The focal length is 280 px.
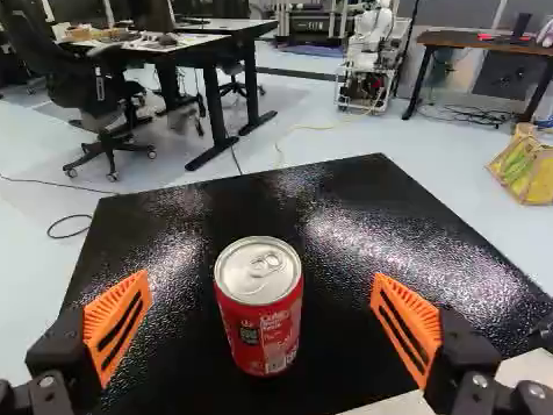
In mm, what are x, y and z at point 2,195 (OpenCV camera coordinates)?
(-1852, -82, 1751)

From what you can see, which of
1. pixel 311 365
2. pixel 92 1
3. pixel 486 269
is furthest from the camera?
pixel 92 1

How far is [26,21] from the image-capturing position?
132.0 centimetres

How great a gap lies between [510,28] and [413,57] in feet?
2.55

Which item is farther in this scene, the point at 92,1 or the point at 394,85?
the point at 394,85

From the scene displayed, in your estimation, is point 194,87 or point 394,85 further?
point 194,87

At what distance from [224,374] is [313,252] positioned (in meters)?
0.16

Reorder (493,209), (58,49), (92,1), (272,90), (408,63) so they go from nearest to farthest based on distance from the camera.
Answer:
(58,49) < (493,209) < (92,1) < (408,63) < (272,90)

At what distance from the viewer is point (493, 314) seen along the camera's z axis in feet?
0.86

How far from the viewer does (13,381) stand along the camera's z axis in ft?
2.88

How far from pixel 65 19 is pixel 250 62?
4.783 ft

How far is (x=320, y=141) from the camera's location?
7.787 feet

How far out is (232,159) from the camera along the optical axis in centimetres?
214.7

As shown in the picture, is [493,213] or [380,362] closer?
[380,362]

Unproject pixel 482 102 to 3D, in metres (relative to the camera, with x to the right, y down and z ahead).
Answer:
(2.010, -1.023, 2.851)

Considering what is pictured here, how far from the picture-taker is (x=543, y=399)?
0.312 feet

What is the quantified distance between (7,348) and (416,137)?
9.381ft

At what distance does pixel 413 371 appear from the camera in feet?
0.43

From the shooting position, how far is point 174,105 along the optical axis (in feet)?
9.96

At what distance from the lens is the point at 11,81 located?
3.94 meters

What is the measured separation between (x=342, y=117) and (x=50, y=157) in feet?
8.52

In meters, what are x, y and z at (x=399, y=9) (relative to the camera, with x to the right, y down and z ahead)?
(1.130, -1.834, 2.692)

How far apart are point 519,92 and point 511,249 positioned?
2.05 metres
